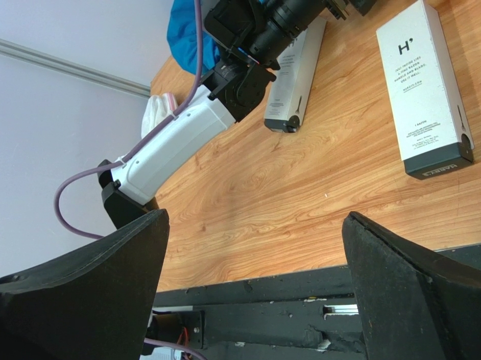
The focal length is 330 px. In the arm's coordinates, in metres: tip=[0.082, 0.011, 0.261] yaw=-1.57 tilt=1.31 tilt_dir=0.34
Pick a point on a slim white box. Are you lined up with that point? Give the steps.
Slim white box: pixel (434, 136)
Where the gripper would land, going straight down: (471, 245)
Gap right in the image ≈ -0.002 m
Gap up in the image ≈ 0.100 m
Image right, in the arm's axes = (cos(yaw), sin(yaw)) = (cos(-1.57), sin(-1.57)) = (0.001, -1.000)
Image up, in the arm's axes = (-sin(yaw), cos(yaw)) = (1.000, 0.001)
Move = gap right × image right + gap up × image up = -0.002 × (0.001, -1.000) + 0.100 × (1.000, 0.001) = (0.100, 0.002) m
New position = tip + move = (0.082, 0.011) + (0.100, 0.002) = (0.182, 0.013) m
Distance to move = √(0.100² + 0.002²) = 0.100 m
Lined up (within 0.02 m)? 0.100 ≥ 0.02, so no
